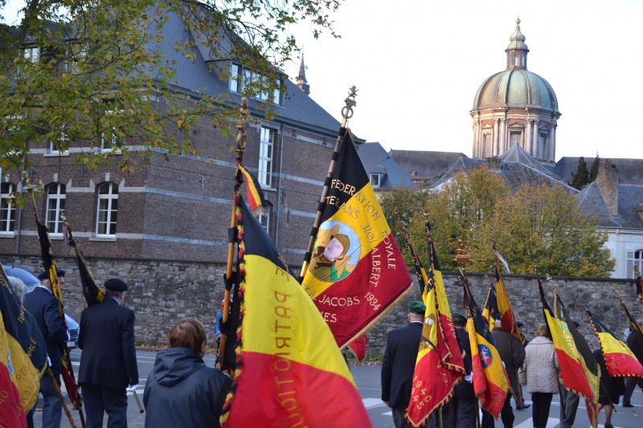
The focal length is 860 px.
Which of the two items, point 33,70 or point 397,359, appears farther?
point 33,70

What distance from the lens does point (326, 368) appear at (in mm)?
4289

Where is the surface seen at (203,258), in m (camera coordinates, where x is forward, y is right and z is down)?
(35.69, -4.88, 1.87)

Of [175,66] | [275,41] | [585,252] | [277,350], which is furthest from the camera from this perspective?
[585,252]

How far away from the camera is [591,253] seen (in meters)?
52.9

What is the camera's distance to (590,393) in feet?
38.2

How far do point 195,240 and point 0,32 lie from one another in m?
20.6

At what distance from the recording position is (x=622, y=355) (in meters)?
14.2

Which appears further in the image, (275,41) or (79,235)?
(79,235)

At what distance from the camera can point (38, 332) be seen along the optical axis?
7305 millimetres

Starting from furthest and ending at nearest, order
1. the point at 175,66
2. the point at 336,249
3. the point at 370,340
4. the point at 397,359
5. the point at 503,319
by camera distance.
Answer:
the point at 175,66 → the point at 370,340 → the point at 503,319 → the point at 397,359 → the point at 336,249

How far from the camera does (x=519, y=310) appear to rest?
85.3 ft

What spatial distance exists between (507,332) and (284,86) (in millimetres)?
7233

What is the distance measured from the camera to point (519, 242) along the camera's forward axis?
52781 millimetres

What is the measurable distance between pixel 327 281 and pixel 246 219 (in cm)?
243

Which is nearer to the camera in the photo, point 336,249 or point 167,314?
point 336,249

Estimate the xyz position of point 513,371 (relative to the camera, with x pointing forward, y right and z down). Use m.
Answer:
(12.64, 2.83, 2.31)

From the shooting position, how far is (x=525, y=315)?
85.3ft

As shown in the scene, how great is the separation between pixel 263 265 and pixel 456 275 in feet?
73.4

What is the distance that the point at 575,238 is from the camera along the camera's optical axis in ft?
174

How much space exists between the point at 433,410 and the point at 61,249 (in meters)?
28.9

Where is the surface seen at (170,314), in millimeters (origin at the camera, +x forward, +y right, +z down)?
(27359, -4792, 3195)

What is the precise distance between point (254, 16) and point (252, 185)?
12674 millimetres
